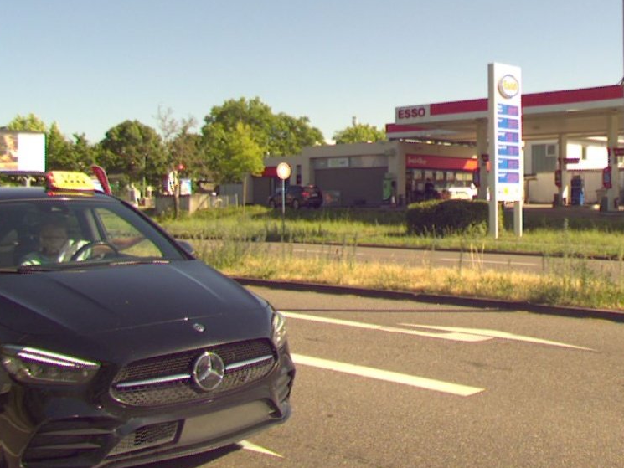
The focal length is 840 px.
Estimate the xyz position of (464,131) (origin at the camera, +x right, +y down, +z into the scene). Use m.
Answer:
(9.16, -5.90, 48.97)

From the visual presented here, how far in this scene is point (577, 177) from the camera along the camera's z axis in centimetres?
6275

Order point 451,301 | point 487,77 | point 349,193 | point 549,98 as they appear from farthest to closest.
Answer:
point 349,193 → point 549,98 → point 487,77 → point 451,301

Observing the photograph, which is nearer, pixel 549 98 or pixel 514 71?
pixel 514 71

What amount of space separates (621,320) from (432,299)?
2.60m

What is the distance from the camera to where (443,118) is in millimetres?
42870

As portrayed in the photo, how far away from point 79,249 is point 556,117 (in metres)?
37.5

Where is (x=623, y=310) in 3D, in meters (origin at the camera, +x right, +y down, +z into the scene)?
(3.50, 0.84, 9.13)

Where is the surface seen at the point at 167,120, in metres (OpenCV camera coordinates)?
(-7.93, -6.20, 47.64)

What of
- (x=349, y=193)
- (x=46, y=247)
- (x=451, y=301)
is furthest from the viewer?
(x=349, y=193)

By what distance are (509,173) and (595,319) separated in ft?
74.0

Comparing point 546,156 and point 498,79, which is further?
point 546,156

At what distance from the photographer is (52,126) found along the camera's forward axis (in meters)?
73.2

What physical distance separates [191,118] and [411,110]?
12.9 meters

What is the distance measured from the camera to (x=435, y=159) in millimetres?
57016

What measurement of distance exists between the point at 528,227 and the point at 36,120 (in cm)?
5139

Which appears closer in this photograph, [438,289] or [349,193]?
[438,289]

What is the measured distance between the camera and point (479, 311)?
392 inches

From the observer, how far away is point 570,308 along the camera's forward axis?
30.8 ft

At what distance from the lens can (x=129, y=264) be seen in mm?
5311

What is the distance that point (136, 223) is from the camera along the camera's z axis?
6027 mm

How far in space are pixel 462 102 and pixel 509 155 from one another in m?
11.3

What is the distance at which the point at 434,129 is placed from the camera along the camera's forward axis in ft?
154
